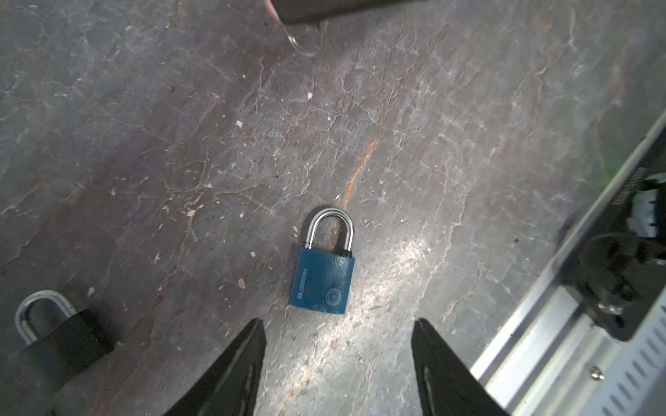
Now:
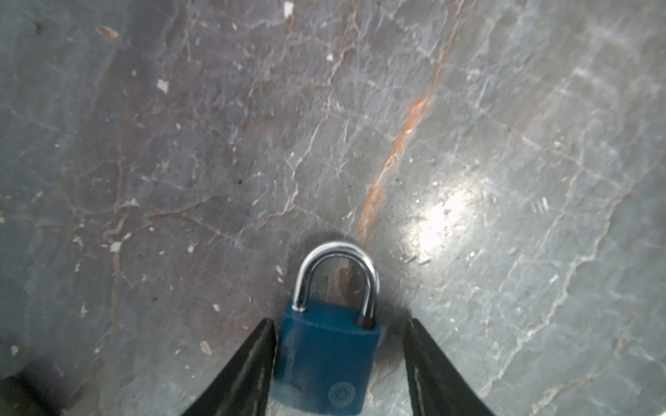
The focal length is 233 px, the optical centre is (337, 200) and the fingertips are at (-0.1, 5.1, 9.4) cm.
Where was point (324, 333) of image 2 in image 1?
[324, 256]
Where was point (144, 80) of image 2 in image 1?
[229, 120]
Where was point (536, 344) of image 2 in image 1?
[439, 274]
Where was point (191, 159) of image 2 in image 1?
[249, 162]
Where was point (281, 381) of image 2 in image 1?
[297, 291]
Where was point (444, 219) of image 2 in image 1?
[386, 201]
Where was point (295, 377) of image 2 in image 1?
[306, 286]
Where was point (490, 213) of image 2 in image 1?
[408, 198]
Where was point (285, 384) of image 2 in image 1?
[299, 293]
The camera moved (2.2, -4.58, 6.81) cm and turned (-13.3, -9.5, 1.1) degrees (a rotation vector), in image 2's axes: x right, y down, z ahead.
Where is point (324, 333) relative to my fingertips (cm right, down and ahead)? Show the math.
Match in image 1: (324, 256)
Lens distortion: small
With the camera's turn undone = (324, 256) rotated by (13.3, 9.5, -1.1) degrees = (363, 201)
Parallax in y = 201 - 333 = -132 px
Pixels from centre = 201 - 200 = 1 px
Depth = (focal length * move down - pixels from centre * move ahead) / parallax = (233 * (-4.58) - 1 * 6.81) / (-132) = (-1067.14 - 6.81) / (-132) = -1073.95 / (-132) = 8.1 cm
Right of the camera ≈ -0.5 cm
Down from the camera ≈ 4.4 cm
Offset = (right, down, depth) - fingertips = (-0.5, 4.4, 8.1) - (-0.1, 5.1, 9.4) = (-0.4, -0.7, -1.3) cm
Between the fingers? maybe
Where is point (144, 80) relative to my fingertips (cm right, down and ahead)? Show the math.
Match in image 1: (229, 120)
Lens distortion: small
With the camera's turn undone = (229, 120) rotated by (13.3, 9.5, -1.1) degrees = (262, 63)
Parallax in x = 262 - 144 = 118 px
Pixels from centre = 262 - 337 = -75 px
Depth = (focal length * move right - pixels from centre * move ahead) / parallax = (233 * 2.2 - (-75) * 6.81) / 118 = (512.6 - (-510.75)) / 118 = 1023.35 / 118 = 8.7 cm
Right of the camera ≈ -7.2 cm
Down from the camera ≈ -4.2 cm
Offset = (right, down, depth) - fingertips = (-7.2, -4.2, 8.7) - (-0.1, 5.1, 9.4) = (-7.1, -9.3, -0.7) cm
Between the fingers? no
